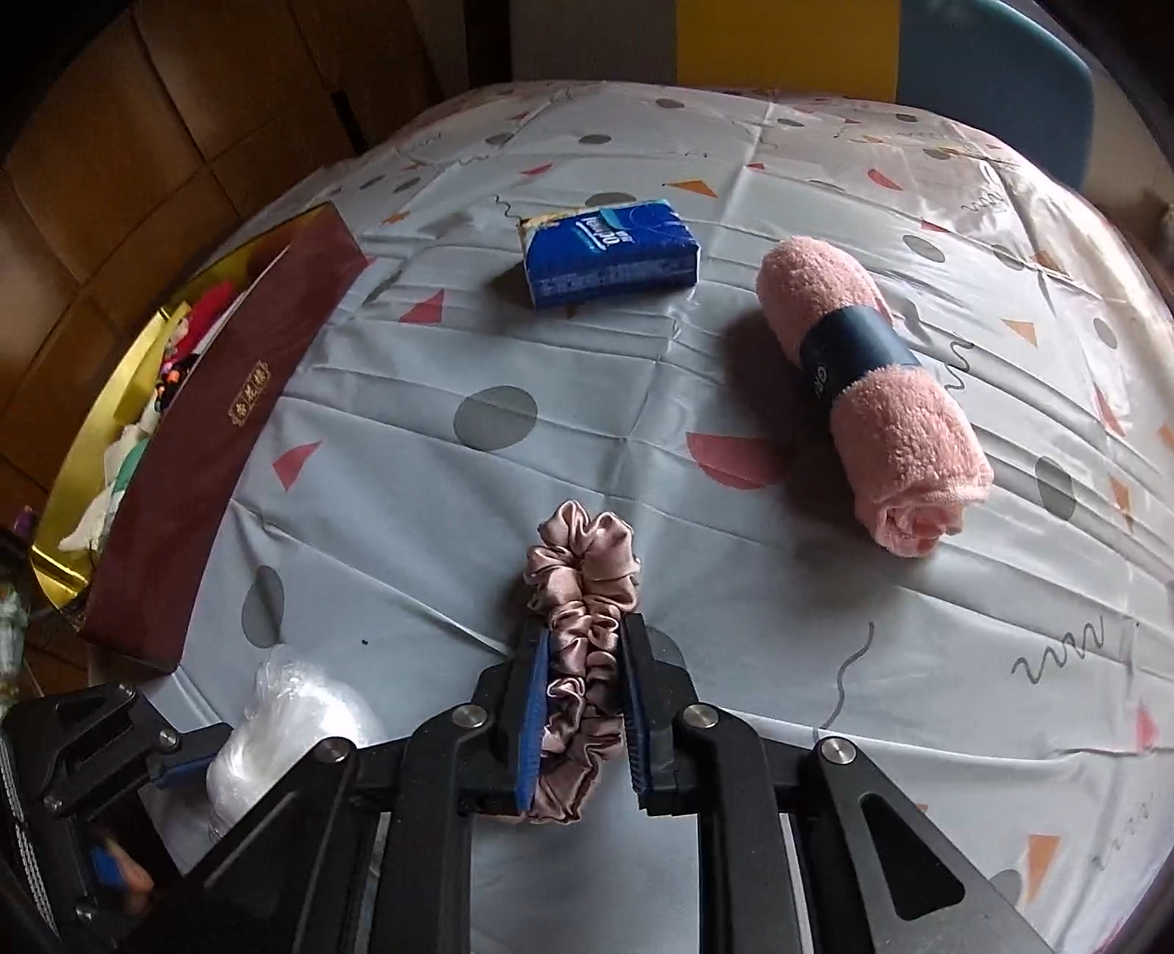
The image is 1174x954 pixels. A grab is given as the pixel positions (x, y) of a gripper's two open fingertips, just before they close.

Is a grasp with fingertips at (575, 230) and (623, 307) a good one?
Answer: Yes

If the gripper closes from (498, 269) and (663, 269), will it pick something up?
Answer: No

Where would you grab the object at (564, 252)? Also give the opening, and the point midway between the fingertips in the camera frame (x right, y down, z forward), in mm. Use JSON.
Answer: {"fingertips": [[506, 245], [591, 321]], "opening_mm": 86, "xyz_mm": [-19, -108, 185]}

